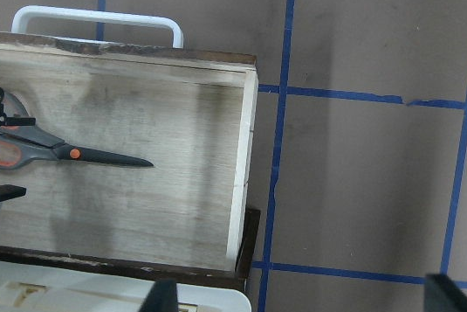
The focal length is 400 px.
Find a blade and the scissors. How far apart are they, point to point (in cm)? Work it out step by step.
Blade: at (65, 151), depth ≈ 41.8 cm
Scissors: at (13, 145), depth ≈ 41.8 cm
Difference in the image plane ≈ 5.5 cm
Depth difference = 41.8 - 41.8 = 0.0 cm
Distance = √(difference in the image plane² + depth difference²) = √(5.5² + 0.0²) = 5.5 cm
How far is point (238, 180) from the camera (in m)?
0.375
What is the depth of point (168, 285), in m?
0.137
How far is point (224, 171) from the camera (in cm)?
41.8
